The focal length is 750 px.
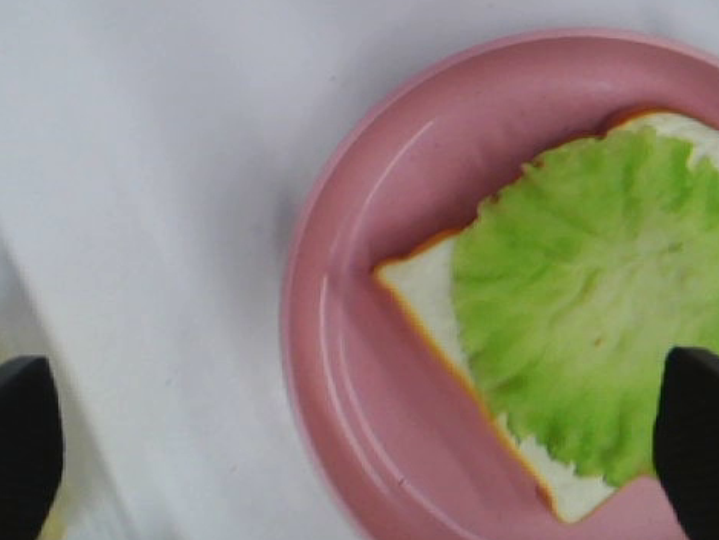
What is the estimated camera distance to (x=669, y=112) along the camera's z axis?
10.21 inches

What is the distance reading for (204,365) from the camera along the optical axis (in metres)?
0.283

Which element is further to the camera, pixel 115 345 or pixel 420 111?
pixel 115 345

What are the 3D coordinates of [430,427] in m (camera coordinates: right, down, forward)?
(0.025, 0.056, 0.278)

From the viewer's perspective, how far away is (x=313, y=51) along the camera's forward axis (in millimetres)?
279

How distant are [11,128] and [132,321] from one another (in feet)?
0.278

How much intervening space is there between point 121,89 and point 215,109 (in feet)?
0.117

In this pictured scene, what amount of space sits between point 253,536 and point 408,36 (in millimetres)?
193

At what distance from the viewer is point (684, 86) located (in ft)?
0.853

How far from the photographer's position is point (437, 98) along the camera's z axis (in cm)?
26.1

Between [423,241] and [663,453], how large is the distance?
15.9 centimetres

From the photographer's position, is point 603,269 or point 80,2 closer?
point 603,269

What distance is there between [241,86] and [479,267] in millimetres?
111

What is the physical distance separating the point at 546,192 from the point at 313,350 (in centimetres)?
9.6

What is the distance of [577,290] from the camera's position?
25.6cm

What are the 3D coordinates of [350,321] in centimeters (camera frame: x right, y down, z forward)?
(-0.3, 1.8, 27.6)

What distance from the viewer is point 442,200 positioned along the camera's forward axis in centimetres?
27.5

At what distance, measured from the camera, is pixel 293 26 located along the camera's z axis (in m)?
0.279

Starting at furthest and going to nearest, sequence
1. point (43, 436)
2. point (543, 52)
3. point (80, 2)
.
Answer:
point (80, 2) → point (543, 52) → point (43, 436)

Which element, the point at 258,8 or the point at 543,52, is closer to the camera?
the point at 543,52

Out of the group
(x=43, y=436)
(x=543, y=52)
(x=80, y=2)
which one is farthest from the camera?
(x=80, y=2)

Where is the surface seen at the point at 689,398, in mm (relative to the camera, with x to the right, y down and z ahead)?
(48, 18, 113)

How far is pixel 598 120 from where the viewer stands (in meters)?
0.273
